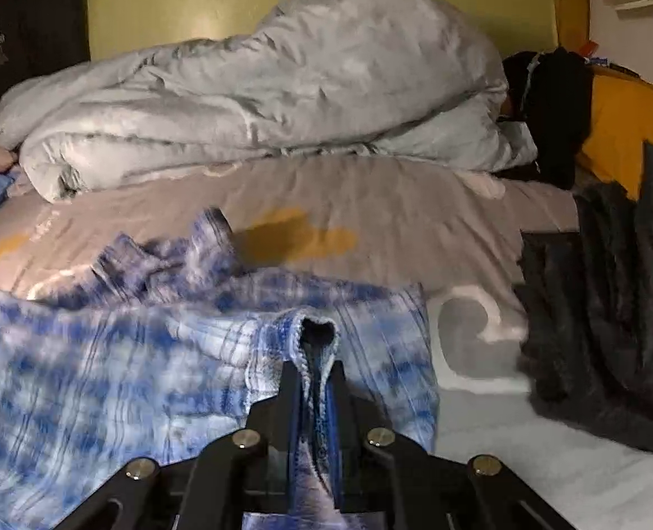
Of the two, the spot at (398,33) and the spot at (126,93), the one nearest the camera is the spot at (398,33).
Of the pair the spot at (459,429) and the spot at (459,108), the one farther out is the spot at (459,108).
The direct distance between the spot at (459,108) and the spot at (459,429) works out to 0.516 meters.
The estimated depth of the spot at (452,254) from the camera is 0.360 meters.
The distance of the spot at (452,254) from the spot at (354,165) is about 0.274 meters.
